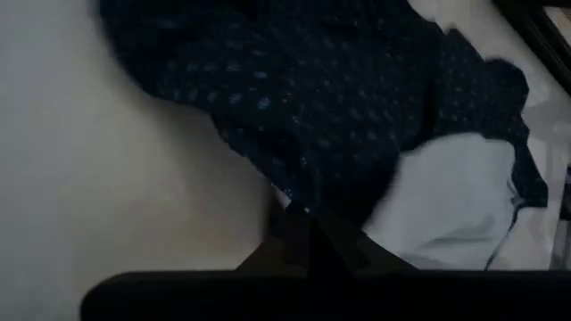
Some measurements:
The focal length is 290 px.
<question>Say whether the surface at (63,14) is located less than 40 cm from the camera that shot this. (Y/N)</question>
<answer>Y</answer>
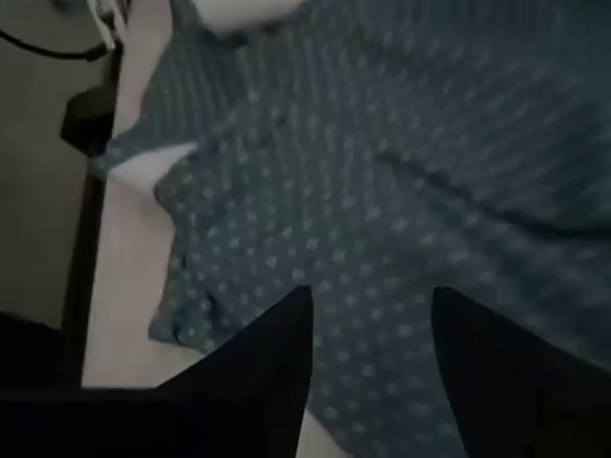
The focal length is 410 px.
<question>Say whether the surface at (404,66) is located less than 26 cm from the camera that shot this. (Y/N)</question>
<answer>Y</answer>
